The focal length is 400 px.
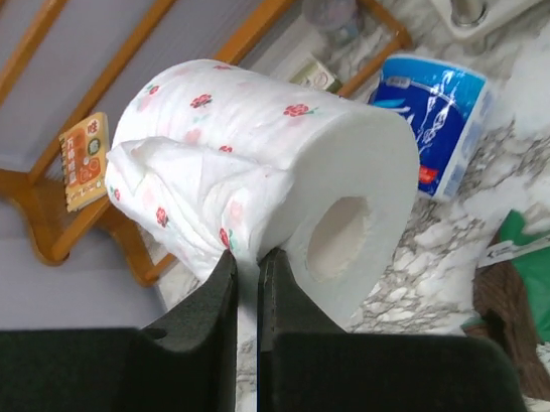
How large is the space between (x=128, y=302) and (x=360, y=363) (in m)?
0.62

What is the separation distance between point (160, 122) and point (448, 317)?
0.36 m

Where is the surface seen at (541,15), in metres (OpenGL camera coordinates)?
(0.259, 0.185, -0.382)

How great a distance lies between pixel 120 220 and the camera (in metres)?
0.64

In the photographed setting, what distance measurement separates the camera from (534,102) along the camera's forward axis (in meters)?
0.38

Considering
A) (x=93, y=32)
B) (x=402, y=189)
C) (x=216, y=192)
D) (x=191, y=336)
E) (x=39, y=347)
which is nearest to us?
(x=39, y=347)

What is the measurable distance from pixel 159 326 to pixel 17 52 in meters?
0.35

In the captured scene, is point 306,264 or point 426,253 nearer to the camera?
point 306,264

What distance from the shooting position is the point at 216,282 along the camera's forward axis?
4.21 inches

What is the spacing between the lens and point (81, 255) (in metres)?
0.58

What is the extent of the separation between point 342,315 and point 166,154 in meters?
0.11

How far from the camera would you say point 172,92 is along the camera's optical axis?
16.5 centimetres

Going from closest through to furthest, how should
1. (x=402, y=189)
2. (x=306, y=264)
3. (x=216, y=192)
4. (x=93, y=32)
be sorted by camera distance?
(x=216, y=192) < (x=306, y=264) < (x=402, y=189) < (x=93, y=32)

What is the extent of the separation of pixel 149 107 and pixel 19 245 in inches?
17.75

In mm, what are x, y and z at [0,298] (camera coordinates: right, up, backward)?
(-318, -107, -450)

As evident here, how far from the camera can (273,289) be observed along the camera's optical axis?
10.1 centimetres

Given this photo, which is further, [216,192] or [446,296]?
[446,296]

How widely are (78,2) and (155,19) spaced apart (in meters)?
0.08

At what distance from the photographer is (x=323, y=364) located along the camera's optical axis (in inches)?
1.27

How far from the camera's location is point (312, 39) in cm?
48.8

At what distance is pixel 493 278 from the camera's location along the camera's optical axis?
1.065ft

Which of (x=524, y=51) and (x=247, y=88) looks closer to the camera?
(x=247, y=88)

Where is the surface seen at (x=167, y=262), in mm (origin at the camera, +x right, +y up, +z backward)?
(-158, -83, -581)
